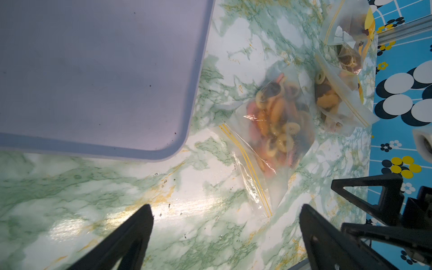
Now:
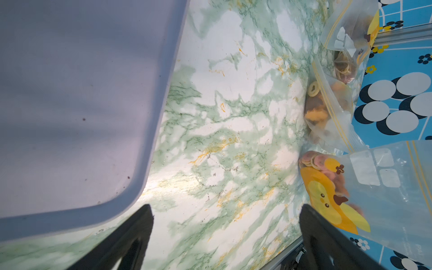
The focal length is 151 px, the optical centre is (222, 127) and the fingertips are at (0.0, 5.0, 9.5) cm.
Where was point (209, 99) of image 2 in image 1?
[230, 81]
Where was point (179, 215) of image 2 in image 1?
[211, 177]
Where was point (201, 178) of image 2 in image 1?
[228, 147]
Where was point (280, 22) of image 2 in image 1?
[281, 25]
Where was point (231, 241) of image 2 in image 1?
[259, 220]
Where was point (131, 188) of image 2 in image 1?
[177, 141]
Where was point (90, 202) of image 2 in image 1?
[151, 147]
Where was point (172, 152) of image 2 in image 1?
[204, 120]
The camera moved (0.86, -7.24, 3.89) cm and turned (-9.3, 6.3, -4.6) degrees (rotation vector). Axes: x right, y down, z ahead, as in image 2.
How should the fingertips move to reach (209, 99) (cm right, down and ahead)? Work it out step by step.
In image 1: (230, 81)
Lens distortion: small
Without the rotation = (230, 81) rotated by (9.3, -6.3, 4.6) degrees = (218, 53)
Disparity in y = 53 − 99 = -46 px
Pixels from centre = 53 − 127 = -74 px
Depth = (focal length × move down − pixels from centre × move ahead) / disparity = (151 × (-7.24) − (-74) × 3.89) / (-46) = (-1093.24 − (-287.86)) / (-46) = -805.38 / (-46) = 17.5 cm
Right of the camera ≈ -1.5 cm
Down from the camera ≈ -3.0 cm
From the fingertips = (right, down, depth) − fingertips = (-1.5, -3.0, 17.5) − (0.0, 5.0, 9.5) = (-1.5, -8.0, 8.0) cm
Between the fingers? no
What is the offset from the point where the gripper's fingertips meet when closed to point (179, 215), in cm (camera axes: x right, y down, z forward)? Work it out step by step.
In image 1: (211, 177)
Lens distortion: small
Without the rotation = (211, 177) rotated by (9.3, -6.3, 4.6) degrees = (192, 150)
Disparity in y = 150 − 215 = -65 px
Pixels from centre = 150 − 127 = 23 px
Depth = (focal length × move down − pixels from centre × move ahead) / disparity = (151 × (-7.24) − 23 × 3.89) / (-65) = (-1093.24 − 89.47) / (-65) = -1182.71 / (-65) = 18.2 cm
Right of the camera ≈ -5.2 cm
Down from the camera ≈ 10.0 cm
From the fingertips = (right, down, depth) − fingertips = (-5.2, 10.0, 18.2) − (0.0, 5.0, 9.5) = (-5.2, 5.0, 8.7) cm
Between the fingers? no
